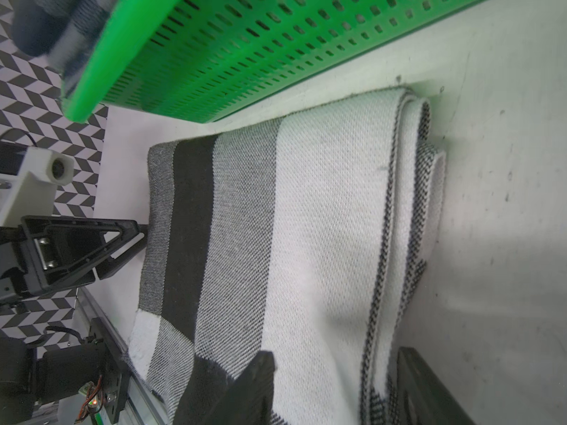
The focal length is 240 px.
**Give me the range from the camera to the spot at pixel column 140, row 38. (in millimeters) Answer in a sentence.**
Seen from the camera, the spot at pixel column 140, row 38 lies at a depth of 116 mm.

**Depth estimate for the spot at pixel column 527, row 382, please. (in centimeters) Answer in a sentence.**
The estimated depth of the spot at pixel column 527, row 382 from the camera is 7.8 cm.

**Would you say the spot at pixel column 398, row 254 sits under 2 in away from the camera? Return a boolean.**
false

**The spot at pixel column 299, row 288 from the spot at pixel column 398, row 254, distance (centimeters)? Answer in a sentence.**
The actual distance between the spot at pixel column 299, row 288 and the spot at pixel column 398, row 254 is close to 5.1 cm.

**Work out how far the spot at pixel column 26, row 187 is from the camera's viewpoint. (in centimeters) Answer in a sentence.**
Along the camera's viewing axis, the spot at pixel column 26, row 187 is 25.7 cm out.

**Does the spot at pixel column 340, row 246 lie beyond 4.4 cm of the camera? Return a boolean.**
true

